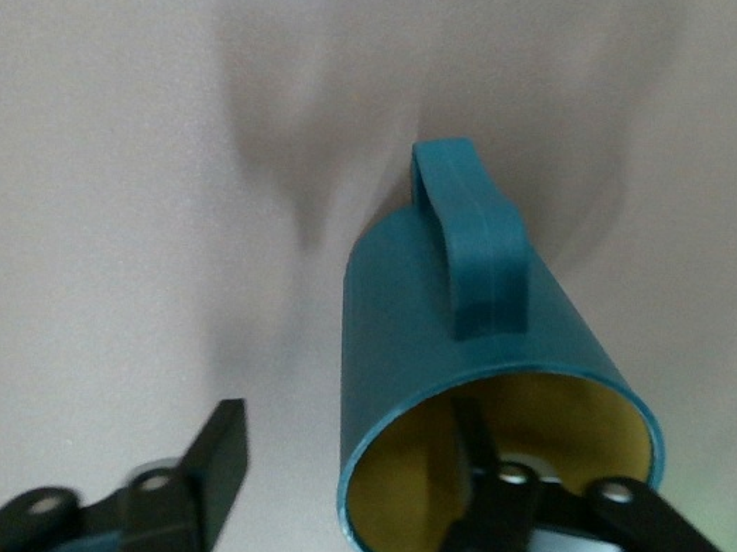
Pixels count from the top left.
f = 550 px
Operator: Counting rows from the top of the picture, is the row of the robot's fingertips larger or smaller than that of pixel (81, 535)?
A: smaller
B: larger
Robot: A: smaller
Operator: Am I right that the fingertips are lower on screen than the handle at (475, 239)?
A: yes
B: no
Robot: A: yes
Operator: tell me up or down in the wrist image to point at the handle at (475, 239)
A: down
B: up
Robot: B: up
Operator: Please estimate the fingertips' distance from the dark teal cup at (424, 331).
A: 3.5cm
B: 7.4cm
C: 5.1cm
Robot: C: 5.1cm
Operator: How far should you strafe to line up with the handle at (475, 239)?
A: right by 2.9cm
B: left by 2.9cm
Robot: A: right by 2.9cm
